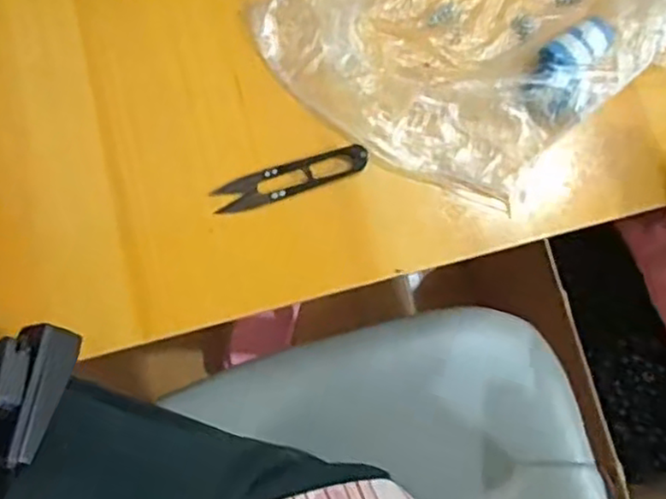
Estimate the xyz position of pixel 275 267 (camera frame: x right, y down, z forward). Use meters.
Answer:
(-0.038, 0.011, 0.421)

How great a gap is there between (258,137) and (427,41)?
139mm

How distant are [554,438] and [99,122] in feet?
1.375

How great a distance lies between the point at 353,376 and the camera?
1.698 feet

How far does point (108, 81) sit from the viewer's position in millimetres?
425

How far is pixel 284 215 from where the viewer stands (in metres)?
0.423

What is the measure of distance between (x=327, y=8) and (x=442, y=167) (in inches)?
5.31

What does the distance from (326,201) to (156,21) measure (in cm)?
17.4

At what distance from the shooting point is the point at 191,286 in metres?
0.410

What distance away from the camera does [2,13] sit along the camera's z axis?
42.4cm

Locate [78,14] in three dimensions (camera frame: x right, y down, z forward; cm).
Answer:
(-17.9, -16.5, 43.0)

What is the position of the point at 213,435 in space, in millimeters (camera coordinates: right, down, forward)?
(-75, 113, 412)

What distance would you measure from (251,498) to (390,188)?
0.204 metres

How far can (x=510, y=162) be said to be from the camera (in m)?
0.437

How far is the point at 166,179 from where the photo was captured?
1.362 feet

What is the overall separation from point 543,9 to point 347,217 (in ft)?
0.683

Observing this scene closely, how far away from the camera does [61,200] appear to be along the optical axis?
407 mm

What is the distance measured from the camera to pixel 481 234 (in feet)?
1.437
